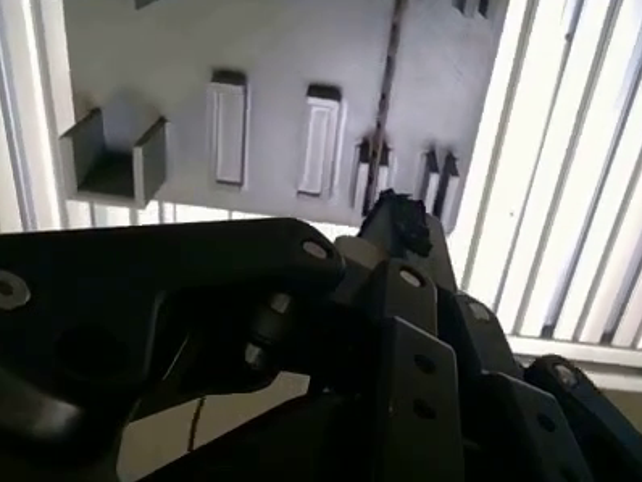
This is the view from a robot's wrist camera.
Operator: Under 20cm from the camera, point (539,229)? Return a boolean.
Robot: False
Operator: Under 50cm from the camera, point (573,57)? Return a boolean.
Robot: True
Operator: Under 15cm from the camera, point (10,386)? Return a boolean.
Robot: True
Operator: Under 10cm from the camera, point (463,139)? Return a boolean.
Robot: False
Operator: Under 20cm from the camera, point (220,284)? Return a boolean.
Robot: True
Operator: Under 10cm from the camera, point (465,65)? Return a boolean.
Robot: False
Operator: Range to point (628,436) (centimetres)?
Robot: Approx. 10.0cm.
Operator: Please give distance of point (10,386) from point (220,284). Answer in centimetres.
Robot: Approx. 3.3cm.
